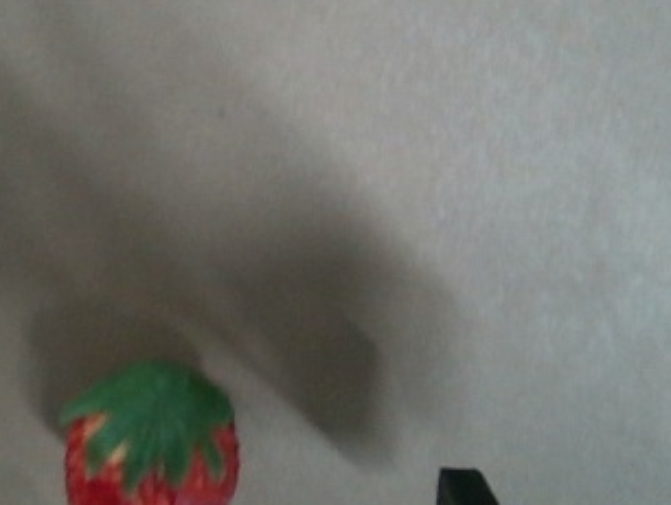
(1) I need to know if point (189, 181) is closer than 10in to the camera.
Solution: Yes.
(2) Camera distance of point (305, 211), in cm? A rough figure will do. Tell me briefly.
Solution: Point (305, 211) lies at roughly 15cm from the camera.
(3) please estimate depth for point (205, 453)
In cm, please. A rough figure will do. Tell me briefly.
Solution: Along the camera's viewing axis, point (205, 453) is 14cm out.
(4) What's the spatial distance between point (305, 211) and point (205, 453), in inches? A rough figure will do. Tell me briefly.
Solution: Between point (305, 211) and point (205, 453), the distance is 2in.
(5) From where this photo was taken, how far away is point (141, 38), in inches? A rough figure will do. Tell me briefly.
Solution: Point (141, 38) is at a depth of 5in.
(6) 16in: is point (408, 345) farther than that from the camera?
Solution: No.
